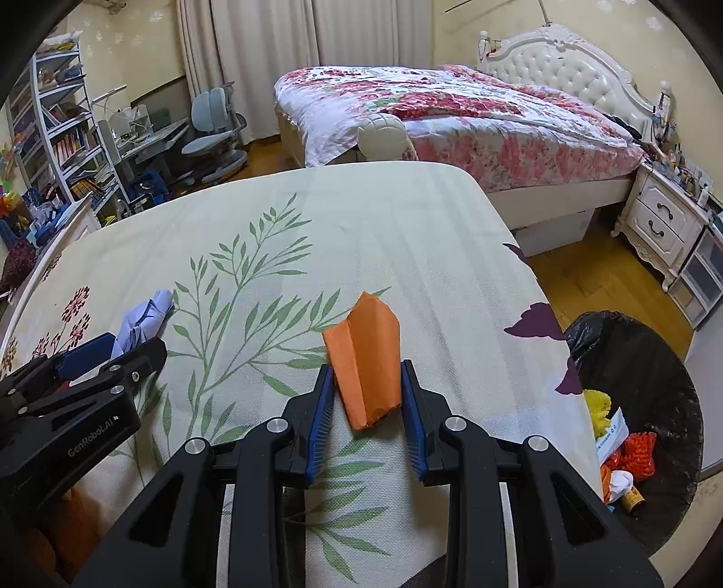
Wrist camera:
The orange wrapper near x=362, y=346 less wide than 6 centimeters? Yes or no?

yes

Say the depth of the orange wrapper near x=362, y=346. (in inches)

4.4 inches

